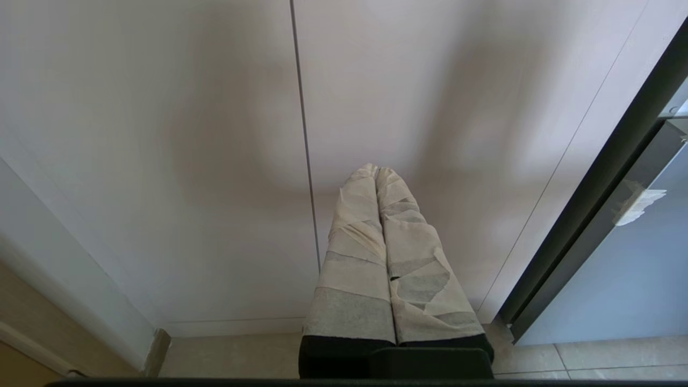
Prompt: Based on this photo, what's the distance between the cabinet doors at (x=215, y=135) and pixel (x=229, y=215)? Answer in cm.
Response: 19.2 cm

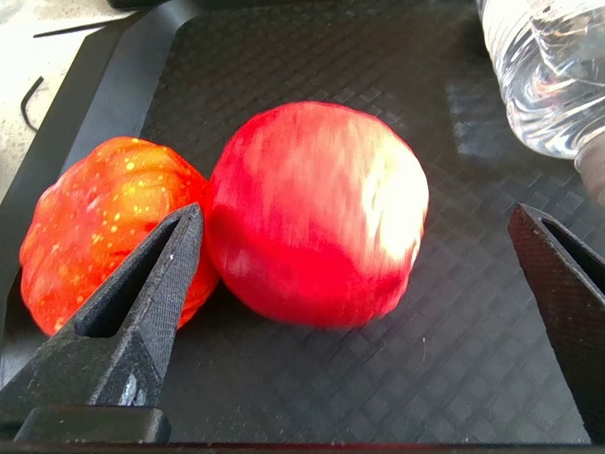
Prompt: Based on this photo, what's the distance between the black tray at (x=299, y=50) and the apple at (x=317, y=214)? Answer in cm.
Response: 18.9 cm

